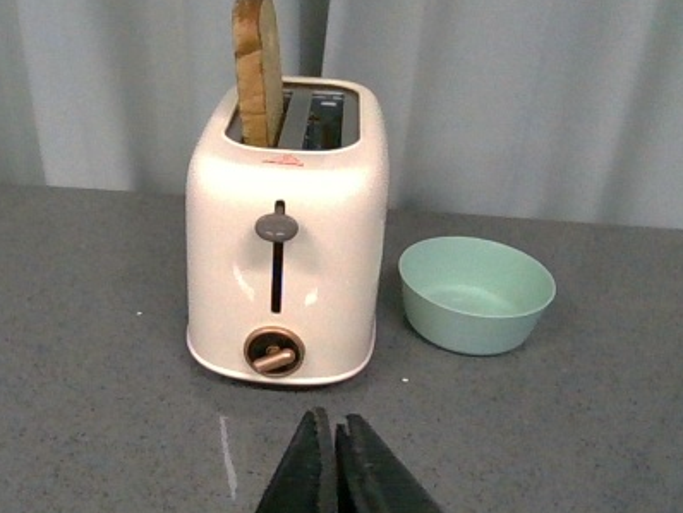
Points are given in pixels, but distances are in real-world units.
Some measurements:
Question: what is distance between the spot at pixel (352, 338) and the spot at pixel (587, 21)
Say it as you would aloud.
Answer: Four hundred thirteen millimetres

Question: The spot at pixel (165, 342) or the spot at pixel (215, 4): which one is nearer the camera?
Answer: The spot at pixel (165, 342)

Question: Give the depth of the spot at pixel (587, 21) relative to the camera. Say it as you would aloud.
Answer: Six hundred seventy-one millimetres

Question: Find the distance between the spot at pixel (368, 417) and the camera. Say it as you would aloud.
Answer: Four hundred fifty-nine millimetres

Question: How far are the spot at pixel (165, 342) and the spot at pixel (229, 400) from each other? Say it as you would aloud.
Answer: Eighty-five millimetres

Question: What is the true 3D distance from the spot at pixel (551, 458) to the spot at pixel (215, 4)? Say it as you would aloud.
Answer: Four hundred eighty-two millimetres

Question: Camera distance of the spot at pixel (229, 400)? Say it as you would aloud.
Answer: Four hundred fifty-nine millimetres

